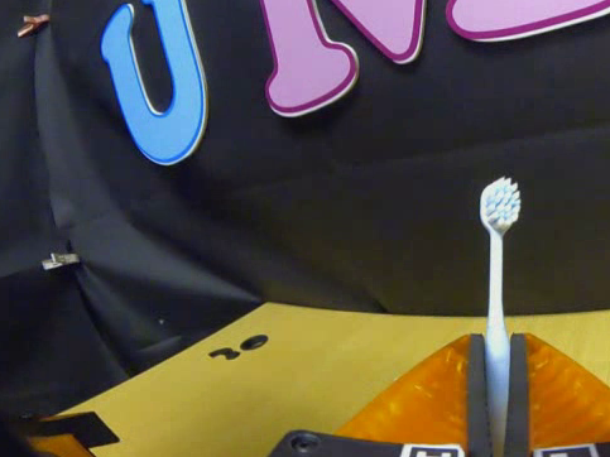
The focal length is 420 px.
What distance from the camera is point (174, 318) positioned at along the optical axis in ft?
2.986

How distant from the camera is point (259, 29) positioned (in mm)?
366

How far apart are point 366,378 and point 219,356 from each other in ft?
1.044

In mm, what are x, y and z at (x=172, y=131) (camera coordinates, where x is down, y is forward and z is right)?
(-139, 555, -203)

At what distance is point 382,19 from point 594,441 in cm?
32.5

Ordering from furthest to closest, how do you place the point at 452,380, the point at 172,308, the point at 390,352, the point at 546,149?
the point at 172,308, the point at 390,352, the point at 546,149, the point at 452,380

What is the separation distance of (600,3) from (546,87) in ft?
0.268

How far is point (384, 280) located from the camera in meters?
0.498

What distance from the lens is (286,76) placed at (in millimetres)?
372

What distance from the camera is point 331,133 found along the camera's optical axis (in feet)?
1.247

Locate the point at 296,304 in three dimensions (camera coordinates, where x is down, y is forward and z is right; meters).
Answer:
(0.154, 0.734, -0.025)

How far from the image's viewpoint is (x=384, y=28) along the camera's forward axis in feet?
0.923

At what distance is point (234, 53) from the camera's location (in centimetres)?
40.6

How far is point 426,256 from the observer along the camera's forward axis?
1.367 feet

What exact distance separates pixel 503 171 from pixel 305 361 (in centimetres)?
39.7

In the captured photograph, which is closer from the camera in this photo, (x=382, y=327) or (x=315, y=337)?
(x=382, y=327)

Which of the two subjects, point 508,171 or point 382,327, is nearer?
point 508,171

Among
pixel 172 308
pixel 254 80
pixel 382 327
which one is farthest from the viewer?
pixel 172 308

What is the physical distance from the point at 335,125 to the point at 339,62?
2.72 inches

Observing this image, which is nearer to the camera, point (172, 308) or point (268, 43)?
point (268, 43)

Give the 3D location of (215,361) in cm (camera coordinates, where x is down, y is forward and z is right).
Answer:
(25.0, 65.0, -17.5)

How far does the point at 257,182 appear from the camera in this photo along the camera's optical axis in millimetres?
508

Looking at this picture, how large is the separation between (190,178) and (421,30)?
0.448 metres
